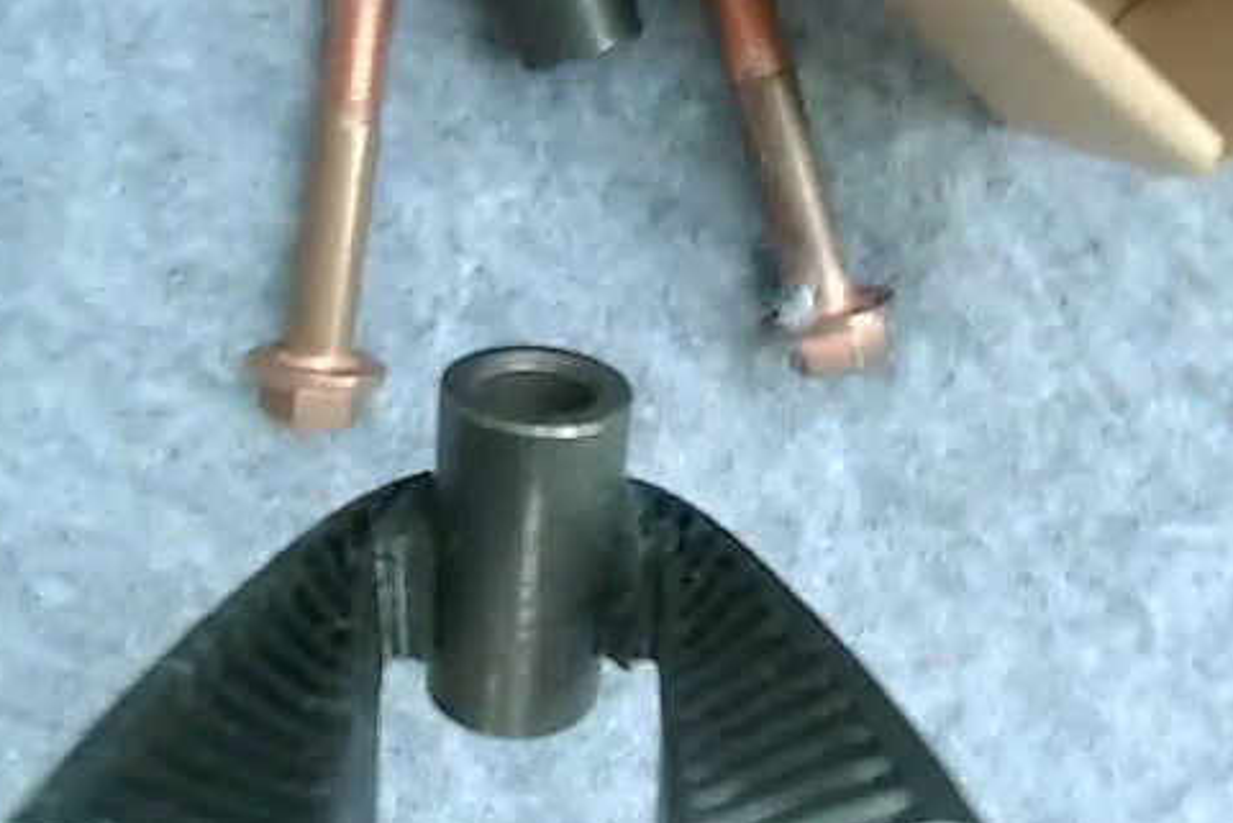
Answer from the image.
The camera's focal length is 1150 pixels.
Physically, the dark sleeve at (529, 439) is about 0.038 m in length.
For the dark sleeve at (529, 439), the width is 0.018 m.
